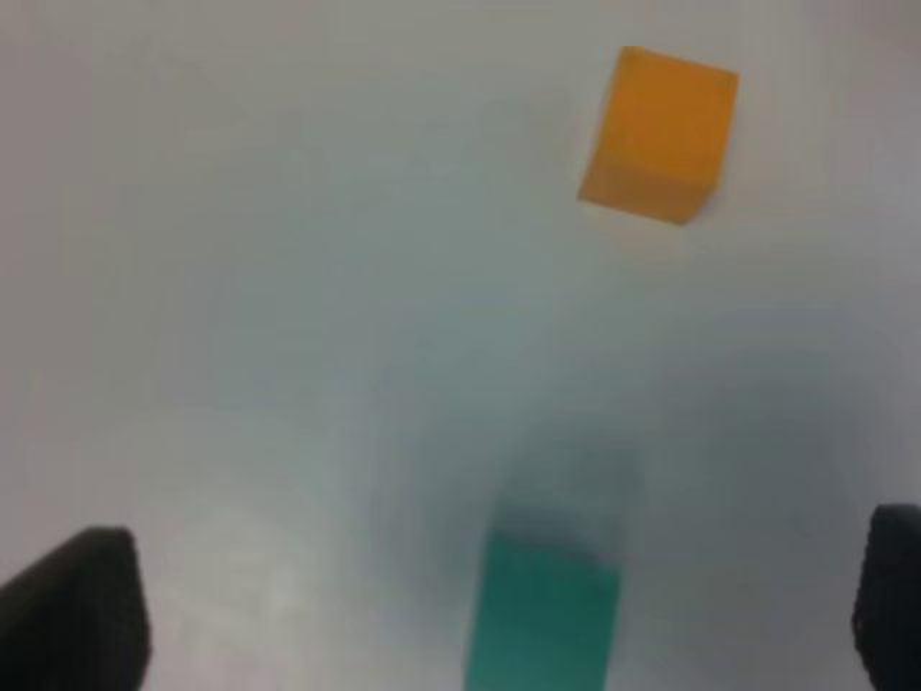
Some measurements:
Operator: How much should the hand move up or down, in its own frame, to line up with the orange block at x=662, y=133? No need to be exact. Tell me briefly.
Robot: I'd say 28 millimeters up.
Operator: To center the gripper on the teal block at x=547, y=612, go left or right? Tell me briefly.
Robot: Right, no doubt.
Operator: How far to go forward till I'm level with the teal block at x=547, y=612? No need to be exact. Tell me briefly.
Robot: It's 109 millimeters.
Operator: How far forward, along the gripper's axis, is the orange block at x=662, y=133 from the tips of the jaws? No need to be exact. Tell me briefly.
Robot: The orange block at x=662, y=133: 188 millimeters.
